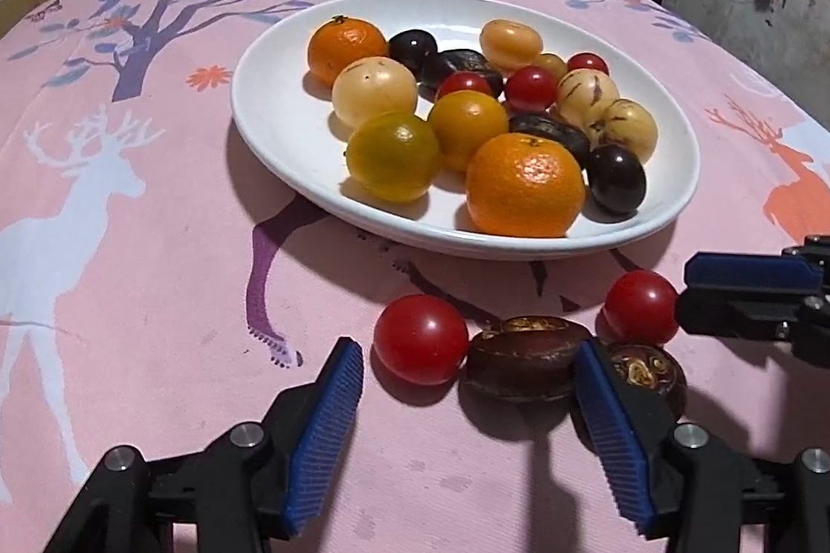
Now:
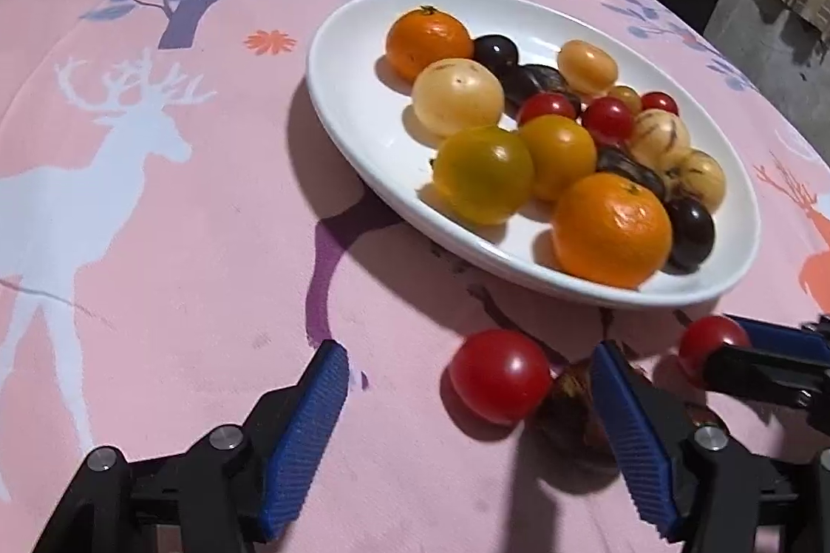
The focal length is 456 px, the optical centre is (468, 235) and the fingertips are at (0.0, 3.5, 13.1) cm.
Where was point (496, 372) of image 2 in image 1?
[411, 334]
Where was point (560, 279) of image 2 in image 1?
[481, 240]
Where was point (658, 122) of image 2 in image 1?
[581, 80]
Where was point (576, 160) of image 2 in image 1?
[483, 127]
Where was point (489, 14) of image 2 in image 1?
[413, 12]
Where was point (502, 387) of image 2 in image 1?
[417, 347]
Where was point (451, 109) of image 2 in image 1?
[363, 105]
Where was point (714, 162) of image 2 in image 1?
[638, 107]
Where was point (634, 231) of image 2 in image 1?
[536, 181]
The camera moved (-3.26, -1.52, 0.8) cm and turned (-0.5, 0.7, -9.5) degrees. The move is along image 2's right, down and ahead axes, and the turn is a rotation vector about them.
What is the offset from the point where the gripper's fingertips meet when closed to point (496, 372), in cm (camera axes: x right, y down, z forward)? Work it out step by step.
In image 1: (411, 334)
Lens distortion: small
Without the rotation = (411, 334) rotated by (0.5, -0.7, 9.5) degrees = (390, 319)
Parallax in x = 390 - 496 = -106 px
Pixels from centre = 390 - 468 = -78 px
Depth = (focal length × move right - pixels from centre × move ahead) / parallax = (456 × (-3.26) - (-78) × 0.8) / (-106) = (-1486.56 - (-62.4)) / (-106) = -1424.16 / (-106) = 13.4 cm
Right of the camera ≈ 0.9 cm
Down from the camera ≈ 4.2 cm
From the fingertips = (right, down, depth) - fingertips = (0.9, 4.2, 13.4) - (0.0, 3.5, 13.1) = (0.9, 0.7, 0.3) cm
Between the fingers? yes
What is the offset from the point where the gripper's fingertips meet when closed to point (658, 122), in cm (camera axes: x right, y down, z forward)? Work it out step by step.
In image 1: (581, 80)
Lens distortion: too large to triangulate
Depth by eye ≈ 23.9 cm
Right of the camera ≈ 10.9 cm
Down from the camera ≈ -6.5 cm
From the fingertips = (right, down, depth) - fingertips = (10.9, -6.5, 23.9) - (0.0, 3.5, 13.1) = (10.9, -10.0, 10.8) cm
Between the fingers? no
